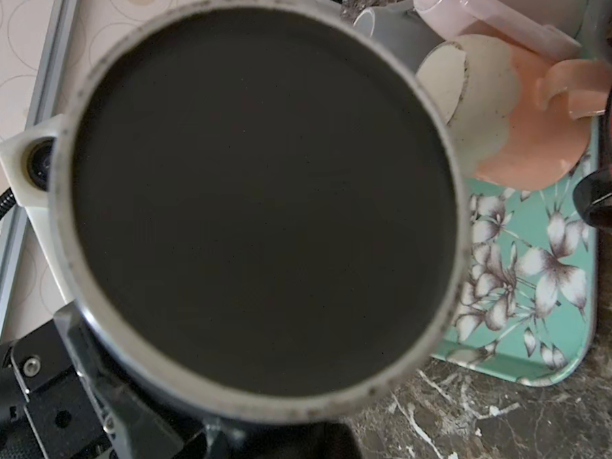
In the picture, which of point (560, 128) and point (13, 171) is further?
point (560, 128)

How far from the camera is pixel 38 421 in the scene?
18.6 cm

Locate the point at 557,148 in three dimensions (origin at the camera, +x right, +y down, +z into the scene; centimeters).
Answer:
(16.3, -5.0, 30.1)

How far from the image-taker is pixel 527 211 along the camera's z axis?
13.68 inches

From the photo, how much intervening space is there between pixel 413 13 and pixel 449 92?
0.475 feet

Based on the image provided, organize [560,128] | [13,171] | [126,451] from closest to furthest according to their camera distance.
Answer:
[126,451] < [13,171] < [560,128]

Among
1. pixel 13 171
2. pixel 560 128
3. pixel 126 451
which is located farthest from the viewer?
pixel 560 128

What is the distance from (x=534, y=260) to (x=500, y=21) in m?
0.16

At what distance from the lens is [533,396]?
0.33m

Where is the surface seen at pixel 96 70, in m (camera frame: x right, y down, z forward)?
(-0.033, -0.024, 0.069)

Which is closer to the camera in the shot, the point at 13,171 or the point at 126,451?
the point at 126,451

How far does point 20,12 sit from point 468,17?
0.64 m

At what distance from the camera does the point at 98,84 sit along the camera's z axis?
6.9 centimetres

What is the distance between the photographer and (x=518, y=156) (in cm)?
30.0

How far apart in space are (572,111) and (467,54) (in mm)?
73

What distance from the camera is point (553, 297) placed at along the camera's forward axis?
320 millimetres

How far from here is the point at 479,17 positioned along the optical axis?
0.31m

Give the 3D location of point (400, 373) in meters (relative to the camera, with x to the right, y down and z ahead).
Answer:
(0.013, 0.019, 0.068)

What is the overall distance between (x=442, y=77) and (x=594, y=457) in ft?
0.77

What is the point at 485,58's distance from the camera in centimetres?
28.1

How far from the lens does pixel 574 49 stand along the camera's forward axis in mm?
299

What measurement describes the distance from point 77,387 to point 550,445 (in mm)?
287

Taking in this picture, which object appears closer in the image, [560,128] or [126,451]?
[126,451]
